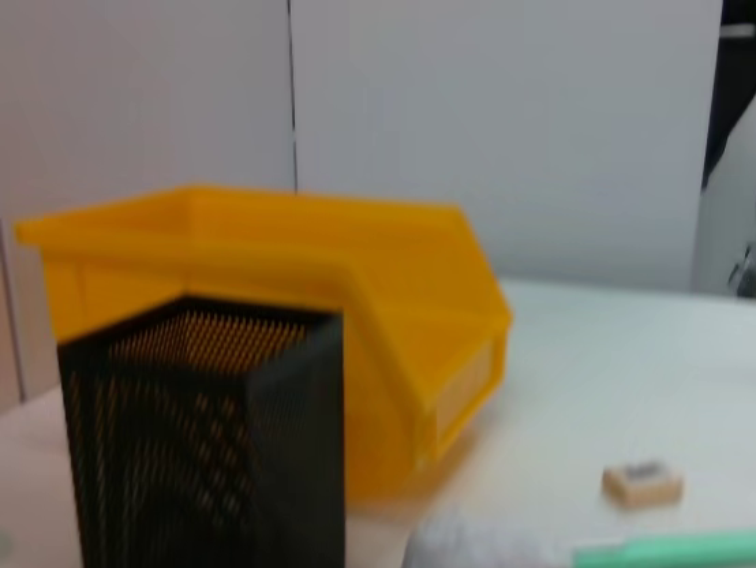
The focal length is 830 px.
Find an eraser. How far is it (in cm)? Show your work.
Location: (635, 485)
Edges: (604, 491), (681, 479)
Size in pixels = √((681 - 604)² + (491 - 479)²) = 78 px
Actual size ≈ 3.7 cm
Depth = focal length × actual size / size in pixels = 830 × 3.7 / 78 = 39.4 cm
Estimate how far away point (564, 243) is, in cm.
82.3
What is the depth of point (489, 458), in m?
0.45
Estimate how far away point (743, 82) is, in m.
2.08
